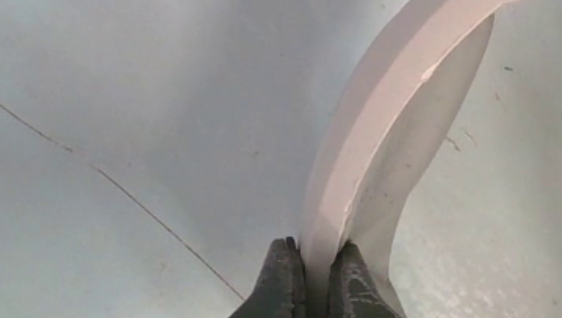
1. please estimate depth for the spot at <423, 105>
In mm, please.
131 mm.
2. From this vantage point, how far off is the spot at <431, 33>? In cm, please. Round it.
12 cm.
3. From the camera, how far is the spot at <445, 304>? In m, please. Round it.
0.18 m.
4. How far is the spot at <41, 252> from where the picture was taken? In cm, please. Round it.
17 cm.
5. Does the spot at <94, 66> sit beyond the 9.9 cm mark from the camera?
Yes.
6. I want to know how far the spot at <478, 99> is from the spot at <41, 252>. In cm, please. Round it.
12 cm.
